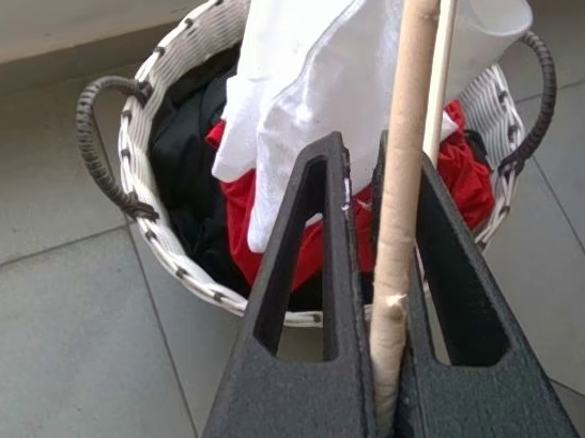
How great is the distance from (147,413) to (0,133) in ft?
1.517

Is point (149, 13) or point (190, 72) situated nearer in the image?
point (190, 72)

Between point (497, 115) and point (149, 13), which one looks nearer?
point (497, 115)

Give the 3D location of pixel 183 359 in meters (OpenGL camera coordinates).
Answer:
(-0.144, -0.184, -0.927)

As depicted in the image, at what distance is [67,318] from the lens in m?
0.931

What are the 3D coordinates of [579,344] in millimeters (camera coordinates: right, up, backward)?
(417, -182, -1015)

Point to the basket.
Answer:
[148,219]

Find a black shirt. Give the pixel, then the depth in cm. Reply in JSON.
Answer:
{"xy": [184, 156], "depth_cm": 70.1}

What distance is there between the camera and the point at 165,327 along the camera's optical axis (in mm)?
941

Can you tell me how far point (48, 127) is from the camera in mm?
1029

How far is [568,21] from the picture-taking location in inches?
48.83

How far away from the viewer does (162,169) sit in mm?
719

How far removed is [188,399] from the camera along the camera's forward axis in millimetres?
909

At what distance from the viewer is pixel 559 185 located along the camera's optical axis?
3.636 ft

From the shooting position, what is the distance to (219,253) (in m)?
0.693

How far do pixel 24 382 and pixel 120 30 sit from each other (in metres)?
0.498

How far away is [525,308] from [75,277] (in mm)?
645

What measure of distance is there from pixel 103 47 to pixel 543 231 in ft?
2.374

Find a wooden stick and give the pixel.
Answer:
[399,219]

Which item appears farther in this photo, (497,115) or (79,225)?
(79,225)
